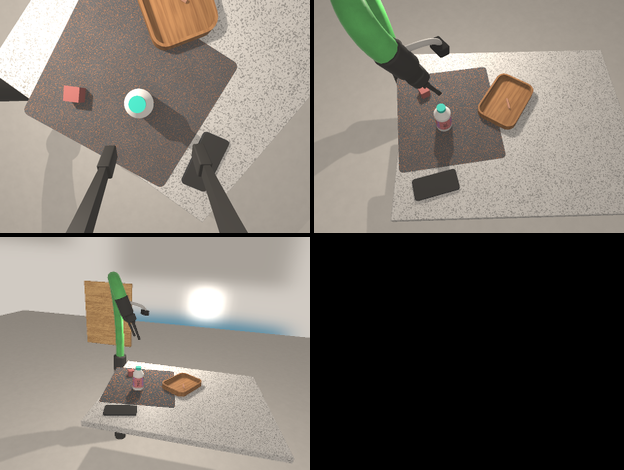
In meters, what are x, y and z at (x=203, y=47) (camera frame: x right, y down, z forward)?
(0.118, -0.167, 0.391)

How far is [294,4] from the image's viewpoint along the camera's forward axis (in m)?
0.384

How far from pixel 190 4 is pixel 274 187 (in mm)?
1388

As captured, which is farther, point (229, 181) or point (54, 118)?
point (229, 181)

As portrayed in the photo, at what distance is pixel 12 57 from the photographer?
1.270 ft

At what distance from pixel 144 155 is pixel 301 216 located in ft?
5.050

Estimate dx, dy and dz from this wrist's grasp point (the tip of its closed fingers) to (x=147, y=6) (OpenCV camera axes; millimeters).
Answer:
(-17, -278, 265)

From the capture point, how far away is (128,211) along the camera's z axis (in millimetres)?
1197

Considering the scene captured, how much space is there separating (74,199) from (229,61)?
132.3cm

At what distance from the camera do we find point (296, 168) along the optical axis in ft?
3.875

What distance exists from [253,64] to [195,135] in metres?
0.225

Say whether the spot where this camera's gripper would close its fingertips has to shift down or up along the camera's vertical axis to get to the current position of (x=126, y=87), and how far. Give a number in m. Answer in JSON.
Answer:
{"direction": "up", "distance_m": 0.093}

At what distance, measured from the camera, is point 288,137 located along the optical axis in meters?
1.153

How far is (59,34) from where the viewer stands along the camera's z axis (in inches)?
15.08

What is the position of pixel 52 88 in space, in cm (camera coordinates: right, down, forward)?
(-25.2, -6.7, 39.7)

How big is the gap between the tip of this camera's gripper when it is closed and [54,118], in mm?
387

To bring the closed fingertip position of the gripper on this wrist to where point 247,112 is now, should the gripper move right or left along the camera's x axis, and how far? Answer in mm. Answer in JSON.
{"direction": "right", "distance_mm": 236}

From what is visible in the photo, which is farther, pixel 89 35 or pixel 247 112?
pixel 247 112

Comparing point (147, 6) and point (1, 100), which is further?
point (1, 100)

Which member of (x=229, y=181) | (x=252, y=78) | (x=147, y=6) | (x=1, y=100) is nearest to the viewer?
(x=147, y=6)

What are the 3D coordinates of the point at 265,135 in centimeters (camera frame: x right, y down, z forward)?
(28.7, 5.0, 42.0)

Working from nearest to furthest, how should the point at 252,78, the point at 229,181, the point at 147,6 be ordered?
the point at 147,6, the point at 252,78, the point at 229,181

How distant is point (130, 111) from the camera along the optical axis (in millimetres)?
307

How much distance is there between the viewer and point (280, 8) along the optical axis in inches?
15.15

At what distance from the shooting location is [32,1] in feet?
1.226

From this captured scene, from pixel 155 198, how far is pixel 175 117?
0.982 meters

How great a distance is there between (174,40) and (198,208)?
0.440m
